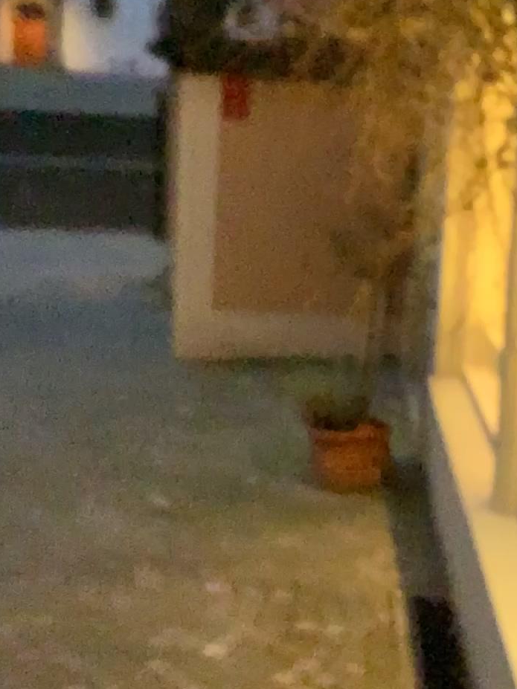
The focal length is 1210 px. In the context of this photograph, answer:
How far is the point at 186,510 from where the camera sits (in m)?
4.98

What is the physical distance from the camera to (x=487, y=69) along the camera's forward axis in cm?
193

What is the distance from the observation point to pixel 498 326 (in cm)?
295

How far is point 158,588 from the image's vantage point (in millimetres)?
4102

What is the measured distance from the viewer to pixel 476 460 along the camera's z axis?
3.22m

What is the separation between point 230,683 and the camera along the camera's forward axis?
10.9 ft

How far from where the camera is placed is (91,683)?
338 centimetres

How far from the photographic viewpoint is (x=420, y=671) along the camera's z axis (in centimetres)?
332

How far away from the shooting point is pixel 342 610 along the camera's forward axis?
382 centimetres
